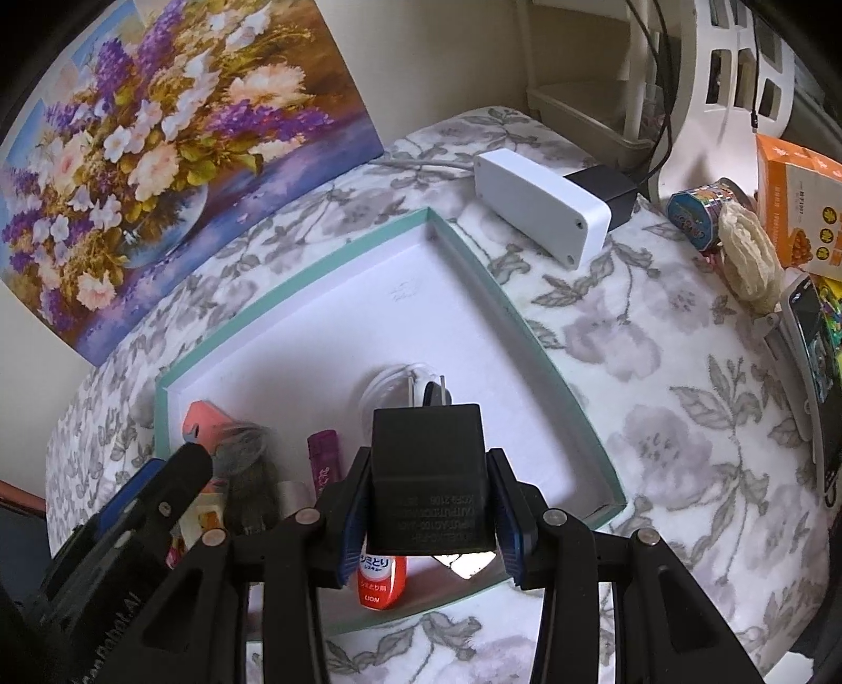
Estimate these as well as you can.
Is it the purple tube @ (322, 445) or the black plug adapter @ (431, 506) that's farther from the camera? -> purple tube
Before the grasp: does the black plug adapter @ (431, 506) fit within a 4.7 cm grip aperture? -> yes
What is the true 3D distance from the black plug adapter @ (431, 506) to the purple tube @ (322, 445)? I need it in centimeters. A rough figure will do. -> 11
